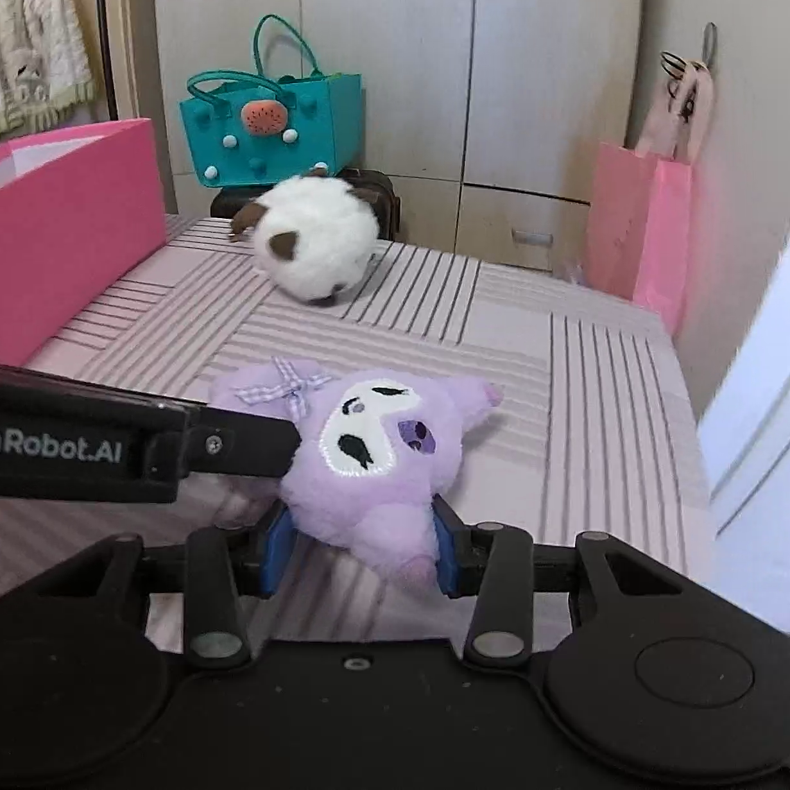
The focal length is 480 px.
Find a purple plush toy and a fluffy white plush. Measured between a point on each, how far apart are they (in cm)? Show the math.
Purple plush toy: at (380, 470), depth ≈ 13.6 cm
Fluffy white plush: at (317, 244), depth ≈ 26.6 cm
Gap across the image ≈ 11.3 cm
Depth gap = 26.6 - 13.6 = 13.0 cm
Distance = √(gap across the image² + depth gap²) = √(11.3² + 13.0²) = 17.2 cm
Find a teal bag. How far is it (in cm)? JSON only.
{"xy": [272, 128], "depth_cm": 74.8}
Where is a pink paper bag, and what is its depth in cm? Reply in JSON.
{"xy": [642, 224], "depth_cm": 53.5}
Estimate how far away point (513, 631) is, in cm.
5.9
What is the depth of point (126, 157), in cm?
29.0
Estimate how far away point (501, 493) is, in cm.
19.6
